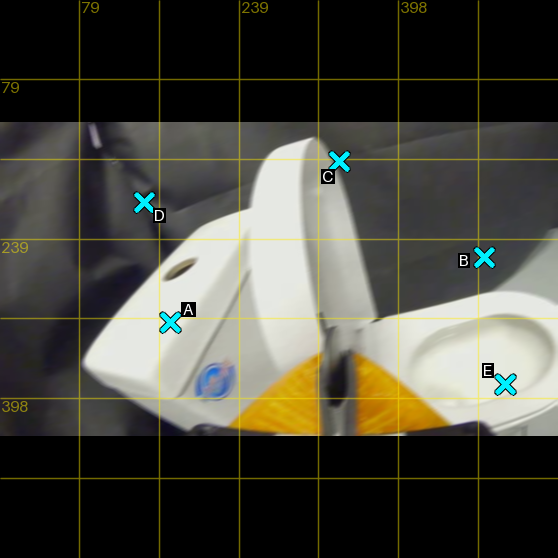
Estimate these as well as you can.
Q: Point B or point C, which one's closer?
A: point C
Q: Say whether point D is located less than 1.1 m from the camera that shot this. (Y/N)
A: Y
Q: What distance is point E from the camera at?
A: 0.365 m
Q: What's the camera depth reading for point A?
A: 0.235 m
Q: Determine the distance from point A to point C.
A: 0.512 m
